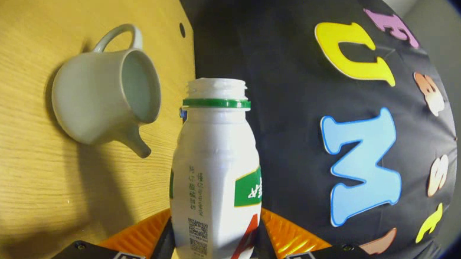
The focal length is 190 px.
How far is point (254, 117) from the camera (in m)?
0.52
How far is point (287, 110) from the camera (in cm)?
50.2
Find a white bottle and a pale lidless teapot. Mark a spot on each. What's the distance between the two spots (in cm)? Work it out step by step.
White bottle: pixel (216, 173), depth ≈ 8.3 cm
Pale lidless teapot: pixel (101, 90), depth ≈ 11.7 cm
Difference across the image ≈ 10.0 cm
Depth difference = 11.7 − 8.3 = 3.4 cm
Distance = √(difference across the image² + depth difference²) = √(10.0² + 3.4²) = 10.6 cm
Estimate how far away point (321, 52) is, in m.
0.51
